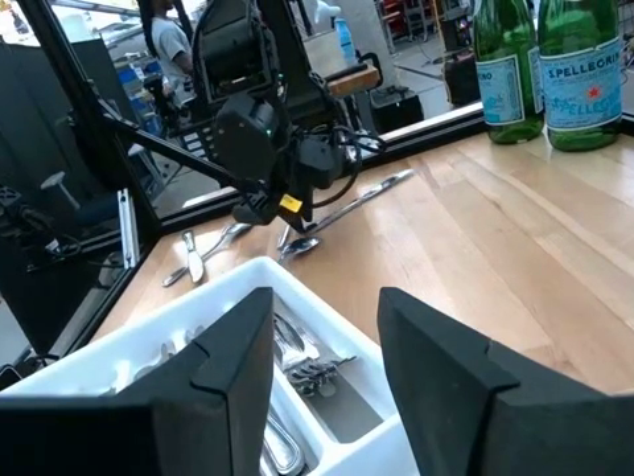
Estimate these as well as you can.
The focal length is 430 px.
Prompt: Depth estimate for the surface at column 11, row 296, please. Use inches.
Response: 81.1 in

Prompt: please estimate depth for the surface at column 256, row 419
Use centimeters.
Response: 8.0 cm

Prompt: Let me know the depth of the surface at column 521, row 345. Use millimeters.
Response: 315 mm

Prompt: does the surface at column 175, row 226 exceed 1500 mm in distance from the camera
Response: no

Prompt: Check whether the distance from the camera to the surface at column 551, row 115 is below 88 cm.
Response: yes

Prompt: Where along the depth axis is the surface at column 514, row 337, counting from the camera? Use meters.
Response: 0.324 m

